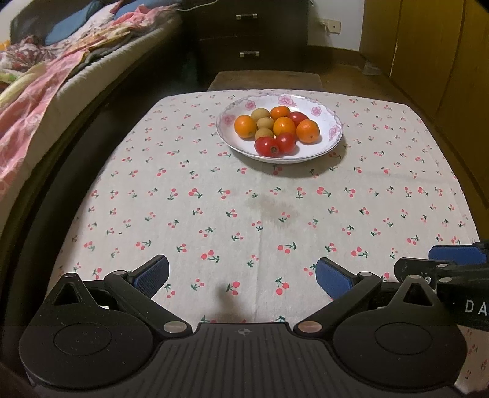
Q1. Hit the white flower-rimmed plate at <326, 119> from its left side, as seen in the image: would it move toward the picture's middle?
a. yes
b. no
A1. b

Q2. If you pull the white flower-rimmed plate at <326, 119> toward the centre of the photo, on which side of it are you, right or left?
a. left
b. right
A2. a

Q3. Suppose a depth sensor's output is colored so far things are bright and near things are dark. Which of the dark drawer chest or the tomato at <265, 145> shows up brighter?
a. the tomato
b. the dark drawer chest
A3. b

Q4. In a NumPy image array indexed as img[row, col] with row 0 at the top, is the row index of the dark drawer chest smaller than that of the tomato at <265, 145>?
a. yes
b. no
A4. a

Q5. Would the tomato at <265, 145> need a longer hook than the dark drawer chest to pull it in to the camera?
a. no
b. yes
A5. a

